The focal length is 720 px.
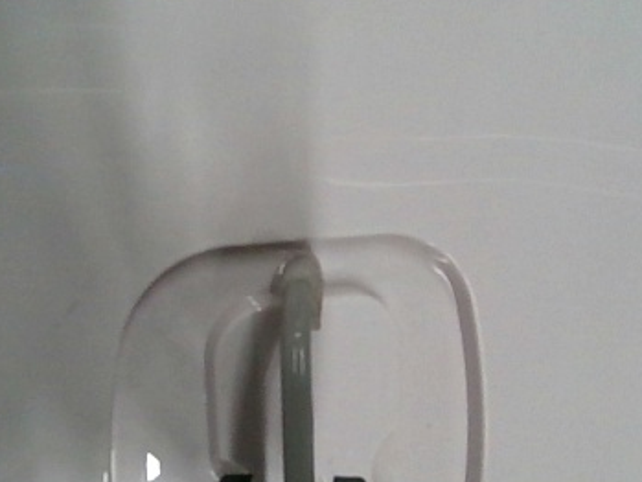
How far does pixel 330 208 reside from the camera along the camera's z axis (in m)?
0.174

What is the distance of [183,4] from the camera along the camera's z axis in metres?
0.154

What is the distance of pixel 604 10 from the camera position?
0.631ft

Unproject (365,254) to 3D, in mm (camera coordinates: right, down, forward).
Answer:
(11, 4, 179)

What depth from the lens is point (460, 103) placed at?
18.2 cm

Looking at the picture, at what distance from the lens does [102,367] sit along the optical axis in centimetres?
16.1

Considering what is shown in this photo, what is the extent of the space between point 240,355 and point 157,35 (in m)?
0.073

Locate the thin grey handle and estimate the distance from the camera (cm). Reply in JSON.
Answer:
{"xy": [293, 435], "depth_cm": 15.1}

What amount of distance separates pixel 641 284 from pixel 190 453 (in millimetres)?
139

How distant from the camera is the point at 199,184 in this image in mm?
162

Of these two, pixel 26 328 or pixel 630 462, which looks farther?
pixel 630 462

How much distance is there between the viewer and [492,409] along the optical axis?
0.646 ft

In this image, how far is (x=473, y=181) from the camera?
0.611 ft

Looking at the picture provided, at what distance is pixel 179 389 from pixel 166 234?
3.6 cm

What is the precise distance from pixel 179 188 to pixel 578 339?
0.122 metres

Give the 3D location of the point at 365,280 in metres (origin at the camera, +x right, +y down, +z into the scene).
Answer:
(0.011, 0.010, 0.179)

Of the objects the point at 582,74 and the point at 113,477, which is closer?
the point at 113,477

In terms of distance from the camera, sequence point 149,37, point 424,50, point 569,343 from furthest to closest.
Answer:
point 569,343
point 424,50
point 149,37
